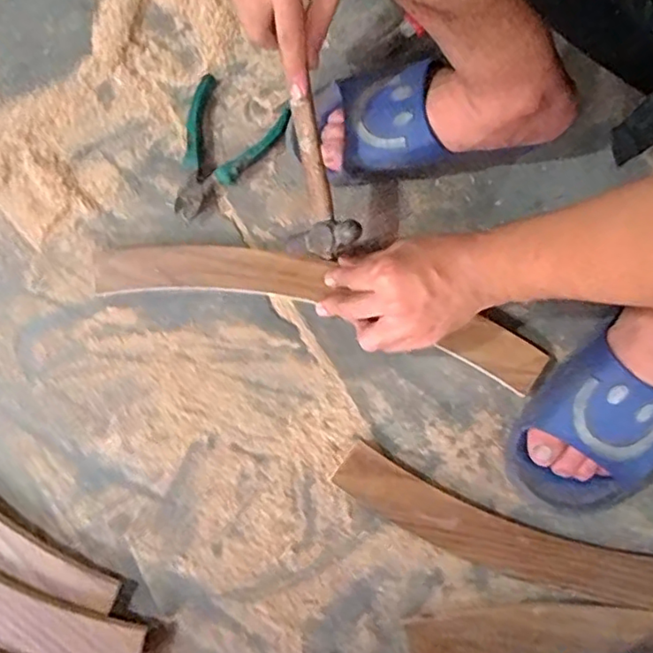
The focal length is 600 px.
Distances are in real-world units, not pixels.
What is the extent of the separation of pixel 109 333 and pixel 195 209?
14.8 cm

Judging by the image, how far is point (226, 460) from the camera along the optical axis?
0.585m

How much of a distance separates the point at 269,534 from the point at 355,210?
12.61 inches

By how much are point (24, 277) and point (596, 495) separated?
22.83 inches

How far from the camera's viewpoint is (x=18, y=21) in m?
0.641

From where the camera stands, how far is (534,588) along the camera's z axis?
0.551 meters

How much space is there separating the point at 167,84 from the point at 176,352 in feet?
0.935

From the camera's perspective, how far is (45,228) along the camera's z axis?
61.8 centimetres

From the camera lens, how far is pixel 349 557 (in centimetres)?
57.2

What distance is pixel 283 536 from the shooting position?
1.884ft

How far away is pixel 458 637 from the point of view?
54.7cm

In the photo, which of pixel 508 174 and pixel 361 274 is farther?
pixel 508 174

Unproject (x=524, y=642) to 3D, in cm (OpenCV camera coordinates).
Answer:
(17.2, 27.0, 54.0)

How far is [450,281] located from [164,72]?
388mm

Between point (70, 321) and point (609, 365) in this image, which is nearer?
point (609, 365)

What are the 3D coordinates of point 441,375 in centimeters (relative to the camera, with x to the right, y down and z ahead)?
(11.3, 4.5, 59.1)

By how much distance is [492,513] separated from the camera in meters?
0.561

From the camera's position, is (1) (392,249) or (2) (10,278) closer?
(1) (392,249)

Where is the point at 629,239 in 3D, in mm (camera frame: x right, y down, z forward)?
(170, -50, 328)

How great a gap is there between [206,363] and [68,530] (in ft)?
0.623

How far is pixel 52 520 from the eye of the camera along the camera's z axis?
58.0 centimetres
